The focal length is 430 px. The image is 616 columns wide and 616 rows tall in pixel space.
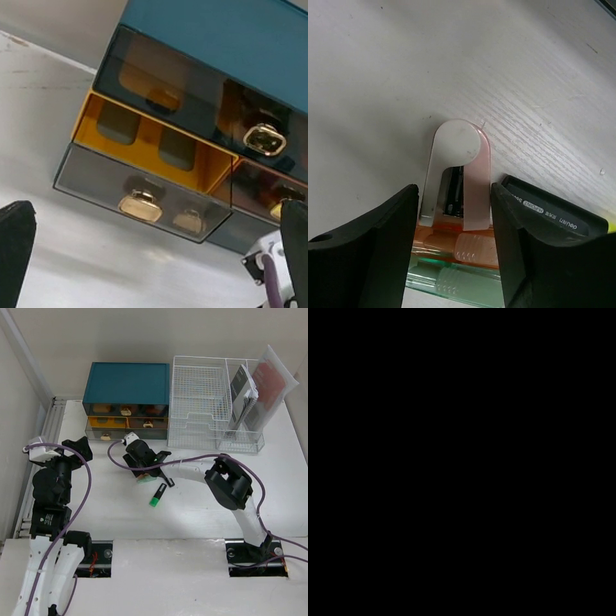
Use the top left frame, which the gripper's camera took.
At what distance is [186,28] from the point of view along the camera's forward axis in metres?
0.395

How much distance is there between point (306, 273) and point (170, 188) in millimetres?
366

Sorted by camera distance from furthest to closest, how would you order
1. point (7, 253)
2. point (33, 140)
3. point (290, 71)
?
point (33, 140), point (290, 71), point (7, 253)

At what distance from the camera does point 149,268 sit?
1.606ft

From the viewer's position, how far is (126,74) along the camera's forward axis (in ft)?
1.268

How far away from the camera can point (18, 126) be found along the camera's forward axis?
0.546 meters

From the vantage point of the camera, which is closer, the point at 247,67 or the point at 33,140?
the point at 247,67

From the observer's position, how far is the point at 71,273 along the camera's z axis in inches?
17.71

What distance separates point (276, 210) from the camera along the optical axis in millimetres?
460

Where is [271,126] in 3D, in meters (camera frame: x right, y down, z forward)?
(0.110, -0.026, 0.398)

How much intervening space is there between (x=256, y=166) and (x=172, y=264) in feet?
0.523

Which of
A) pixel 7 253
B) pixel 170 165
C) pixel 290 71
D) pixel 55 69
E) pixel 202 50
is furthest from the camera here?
pixel 55 69

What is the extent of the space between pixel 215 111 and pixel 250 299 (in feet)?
0.838

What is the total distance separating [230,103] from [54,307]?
0.259 metres

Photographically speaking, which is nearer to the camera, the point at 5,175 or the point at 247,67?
the point at 247,67

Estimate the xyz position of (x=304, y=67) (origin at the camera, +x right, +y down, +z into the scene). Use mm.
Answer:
(158, -91, 447)

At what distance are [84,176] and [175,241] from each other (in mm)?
140

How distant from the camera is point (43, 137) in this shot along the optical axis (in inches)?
21.62

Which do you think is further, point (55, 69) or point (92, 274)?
point (55, 69)

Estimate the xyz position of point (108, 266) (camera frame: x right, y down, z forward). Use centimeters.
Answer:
(-5.0, 12.3, 47.1)

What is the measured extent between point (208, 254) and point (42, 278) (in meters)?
0.209

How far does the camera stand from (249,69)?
0.393m

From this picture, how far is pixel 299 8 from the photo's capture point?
21.37 inches
